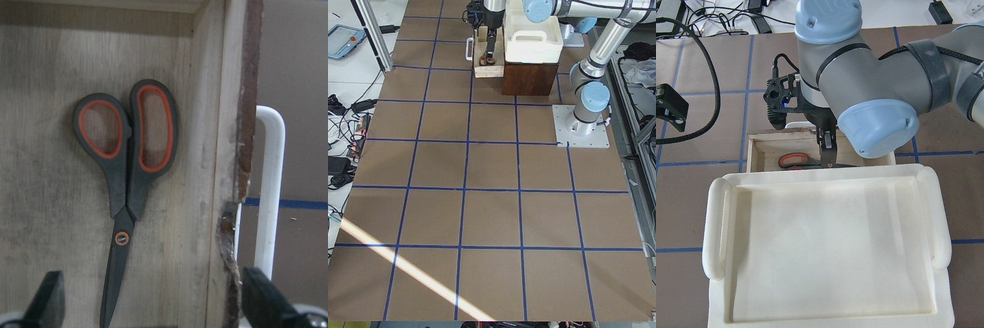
Give the along-axis distance from the fingertip plane to the scissors at <127, 170>. A rough figure will do.
81 mm
Give the lateral move that would center the gripper on the scissors at <127, 170>. A rough figure will do.
13 mm left
